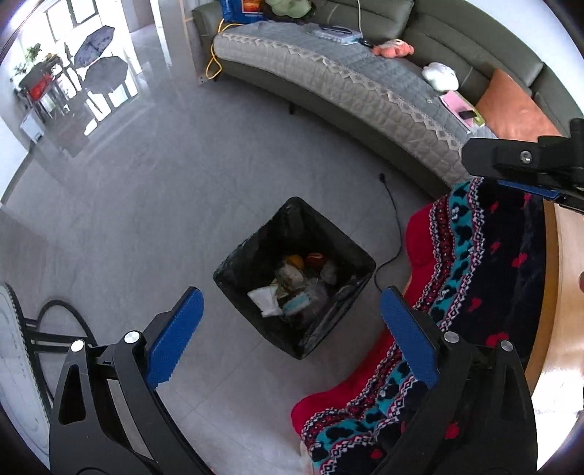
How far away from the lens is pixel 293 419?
0.471m

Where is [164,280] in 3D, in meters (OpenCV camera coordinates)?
(-0.488, 0.178, 0.737)

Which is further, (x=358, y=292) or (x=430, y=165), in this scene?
(x=430, y=165)

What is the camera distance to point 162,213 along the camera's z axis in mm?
839

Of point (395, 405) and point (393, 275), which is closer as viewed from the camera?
point (395, 405)

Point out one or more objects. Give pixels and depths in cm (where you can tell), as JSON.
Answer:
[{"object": "patterned blanket", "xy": [475, 285], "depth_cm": 34.9}, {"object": "white crumpled tissue", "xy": [265, 300], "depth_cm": 68.8}, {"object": "black bin", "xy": [256, 252], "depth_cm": 61.0}, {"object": "trash", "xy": [292, 289], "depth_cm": 71.5}, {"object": "wooden table", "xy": [562, 292]}, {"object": "orange cushion", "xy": [511, 113]}]

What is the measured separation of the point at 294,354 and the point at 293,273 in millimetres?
281

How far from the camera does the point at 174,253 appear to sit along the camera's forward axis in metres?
0.781

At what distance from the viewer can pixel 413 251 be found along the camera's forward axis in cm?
68.4

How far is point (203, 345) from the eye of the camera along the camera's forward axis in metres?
0.657

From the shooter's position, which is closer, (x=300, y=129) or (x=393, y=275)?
(x=393, y=275)

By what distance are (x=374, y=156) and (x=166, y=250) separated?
1.028 meters

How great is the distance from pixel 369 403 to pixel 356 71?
3.333ft

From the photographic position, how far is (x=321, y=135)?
1.048 metres

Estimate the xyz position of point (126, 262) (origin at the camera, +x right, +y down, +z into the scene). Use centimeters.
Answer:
(-69.7, 12.1, 74.7)

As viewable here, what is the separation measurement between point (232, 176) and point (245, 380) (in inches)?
31.60

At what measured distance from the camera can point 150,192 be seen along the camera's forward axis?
0.876 m

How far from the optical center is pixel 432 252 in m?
0.596
